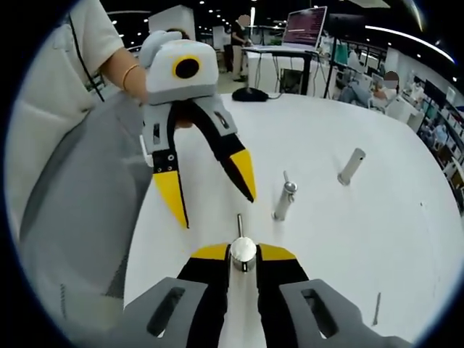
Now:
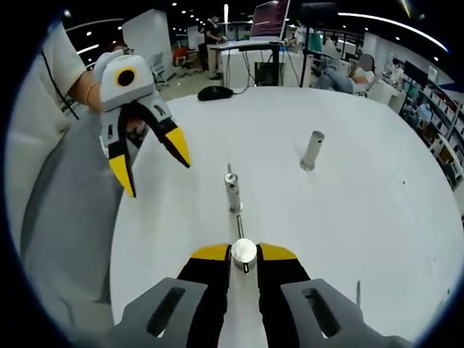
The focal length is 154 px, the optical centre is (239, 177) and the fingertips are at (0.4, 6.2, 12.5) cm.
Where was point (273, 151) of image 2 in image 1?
[314, 162]
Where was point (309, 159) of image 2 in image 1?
[346, 174]
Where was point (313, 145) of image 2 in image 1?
[354, 162]
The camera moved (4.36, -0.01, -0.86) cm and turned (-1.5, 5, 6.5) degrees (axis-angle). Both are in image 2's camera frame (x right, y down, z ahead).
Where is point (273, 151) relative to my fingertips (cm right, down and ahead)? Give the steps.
Match in image 1: (314, 162)
Lens distortion: too large to triangulate
Depth by eye ≈ 26.1 cm
Right of the camera = (x - centre x) · depth / focal length = (273 - 239) · 26.1 / 154 = 5.8 cm
Down from the camera = (y - centre y) · depth / focal length = (151 - 177) · 26.1 / 154 = -4.4 cm
Offset = (right, down, depth) - fingertips = (5.8, -4.4, 26.1) - (0.4, 6.2, 12.5) = (5.4, -10.6, 13.6) cm
Would the fingertips close on that exact spot? no
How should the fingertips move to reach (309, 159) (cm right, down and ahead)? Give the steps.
Match in image 1: (346, 174)
Lens distortion: too large to triangulate
Depth by eye ≈ 22.0 cm
Right of the camera ≈ 10.7 cm
Down from the camera ≈ -2.7 cm
Offset = (right, down, depth) - fingertips = (10.7, -2.7, 22.0) - (0.4, 6.2, 12.5) = (10.3, -8.9, 9.5) cm
Would the fingertips close on that exact spot? no
